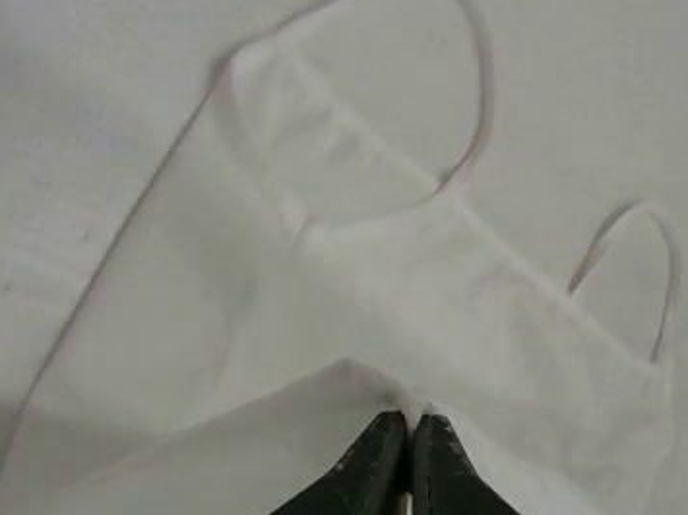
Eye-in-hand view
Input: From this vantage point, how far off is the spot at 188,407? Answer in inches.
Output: Approx. 10.7 in.
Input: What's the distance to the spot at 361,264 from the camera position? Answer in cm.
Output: Approx. 31.6 cm.
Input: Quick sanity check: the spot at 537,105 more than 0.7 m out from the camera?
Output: No.
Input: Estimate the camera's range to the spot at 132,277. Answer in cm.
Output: Approx. 26.4 cm.
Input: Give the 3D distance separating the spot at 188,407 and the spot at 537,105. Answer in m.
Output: Approx. 0.229 m.
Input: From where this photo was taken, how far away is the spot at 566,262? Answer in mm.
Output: Approx. 392 mm.
